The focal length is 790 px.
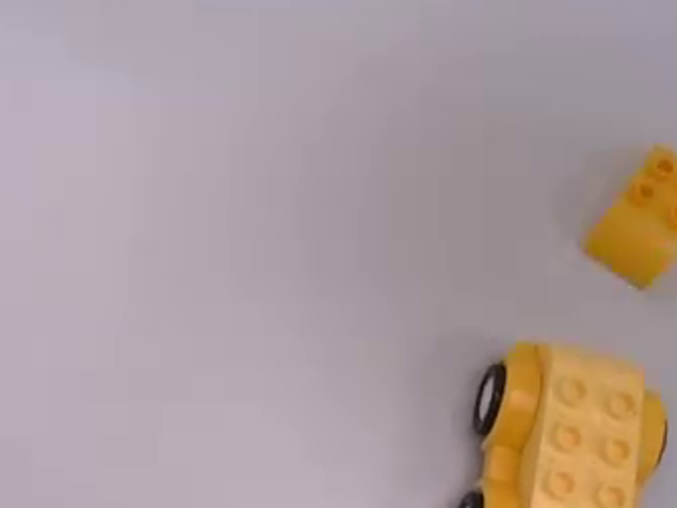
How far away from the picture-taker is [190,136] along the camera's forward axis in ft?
1.118

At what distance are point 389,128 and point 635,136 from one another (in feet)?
0.367

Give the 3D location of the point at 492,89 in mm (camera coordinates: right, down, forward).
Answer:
(69, -74, 372)

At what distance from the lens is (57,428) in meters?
0.276

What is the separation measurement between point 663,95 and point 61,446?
307mm

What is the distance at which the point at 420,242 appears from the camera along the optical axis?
0.330 metres

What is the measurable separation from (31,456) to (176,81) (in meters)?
0.175

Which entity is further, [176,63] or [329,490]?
[176,63]

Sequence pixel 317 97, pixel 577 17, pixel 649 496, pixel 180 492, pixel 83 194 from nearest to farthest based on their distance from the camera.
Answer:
pixel 180 492
pixel 649 496
pixel 83 194
pixel 317 97
pixel 577 17

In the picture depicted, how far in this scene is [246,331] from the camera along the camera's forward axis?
0.992 ft

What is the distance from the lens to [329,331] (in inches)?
12.07

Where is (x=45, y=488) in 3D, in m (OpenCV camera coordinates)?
(-0.104, 0.083, 0.266)

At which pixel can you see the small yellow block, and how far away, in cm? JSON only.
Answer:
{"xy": [651, 216], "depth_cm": 32.3}

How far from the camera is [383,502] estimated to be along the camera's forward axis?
10.99 inches

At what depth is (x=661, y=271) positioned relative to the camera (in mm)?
323

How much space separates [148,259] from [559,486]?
17.4 centimetres

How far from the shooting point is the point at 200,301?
30.6 cm

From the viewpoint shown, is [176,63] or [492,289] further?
[176,63]
